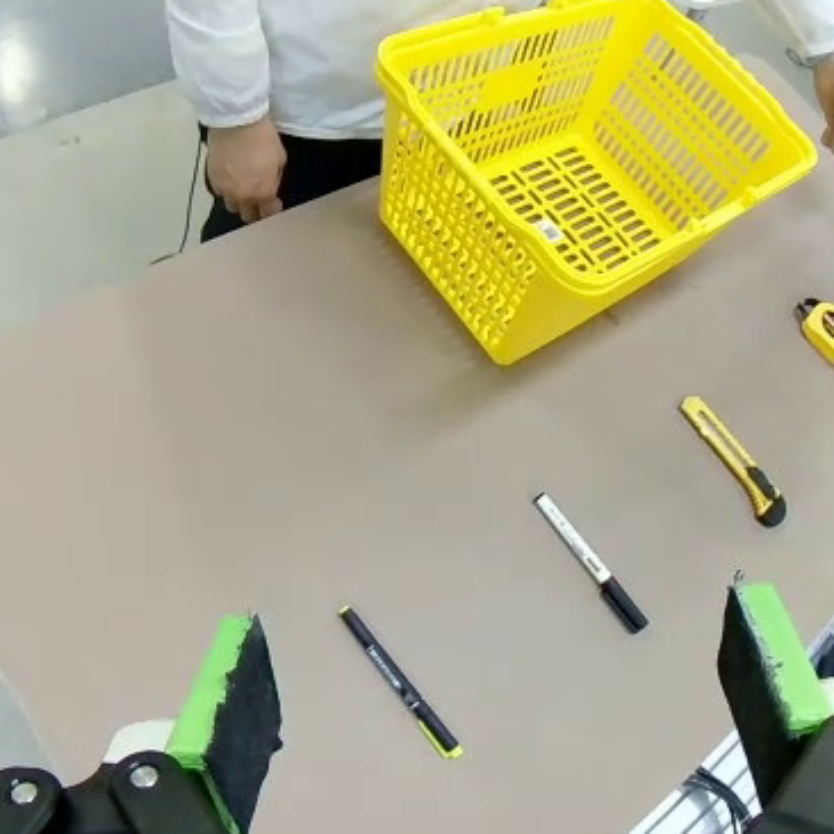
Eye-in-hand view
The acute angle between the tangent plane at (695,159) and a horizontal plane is 83 degrees.
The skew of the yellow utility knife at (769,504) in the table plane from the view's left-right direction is 56 degrees.
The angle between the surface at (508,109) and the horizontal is 85 degrees.
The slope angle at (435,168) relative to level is 77 degrees.
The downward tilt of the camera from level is 61 degrees.
